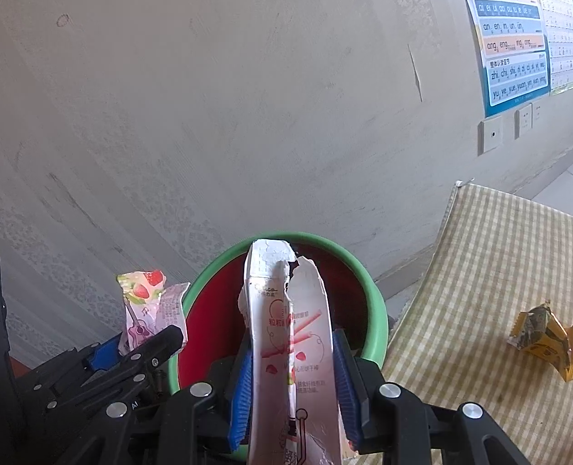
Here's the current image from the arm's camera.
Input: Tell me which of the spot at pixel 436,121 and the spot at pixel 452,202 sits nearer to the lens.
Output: the spot at pixel 452,202
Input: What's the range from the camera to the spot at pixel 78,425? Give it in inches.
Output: 2.8 in
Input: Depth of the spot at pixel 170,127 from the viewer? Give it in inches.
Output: 13.8 in
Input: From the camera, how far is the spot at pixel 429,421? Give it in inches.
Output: 2.3 in
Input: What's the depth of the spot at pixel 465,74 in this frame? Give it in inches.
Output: 16.3 in
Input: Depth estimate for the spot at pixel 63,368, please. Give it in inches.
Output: 5.1 in
